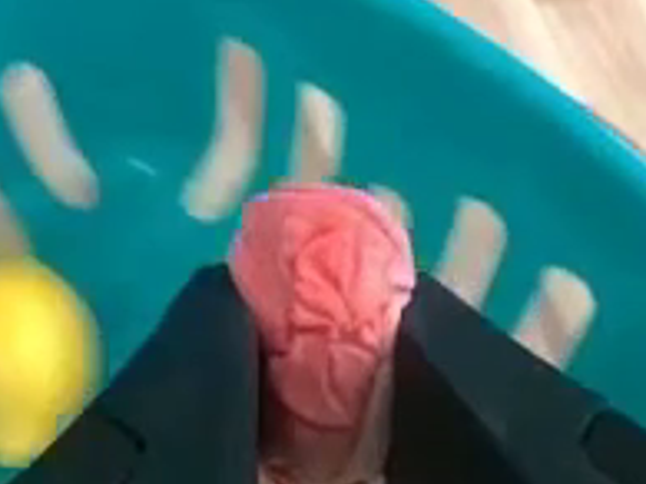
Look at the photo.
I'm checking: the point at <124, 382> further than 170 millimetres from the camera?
No.
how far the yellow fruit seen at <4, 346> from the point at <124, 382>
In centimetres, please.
19.9
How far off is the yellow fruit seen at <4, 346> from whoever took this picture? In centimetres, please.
26.6
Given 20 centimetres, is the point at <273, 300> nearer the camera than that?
Yes.
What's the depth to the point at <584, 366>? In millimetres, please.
266
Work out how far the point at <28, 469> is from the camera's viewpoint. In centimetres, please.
6.6
